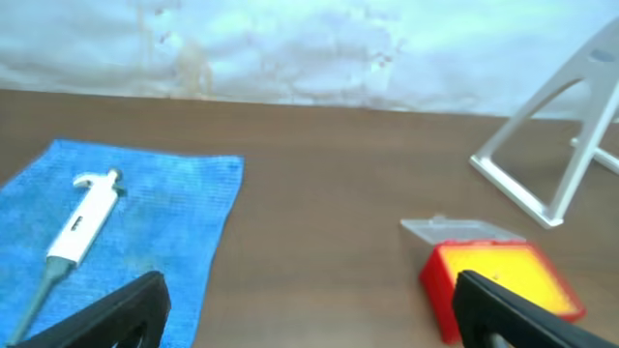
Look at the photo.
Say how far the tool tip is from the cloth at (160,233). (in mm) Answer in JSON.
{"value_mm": 325}

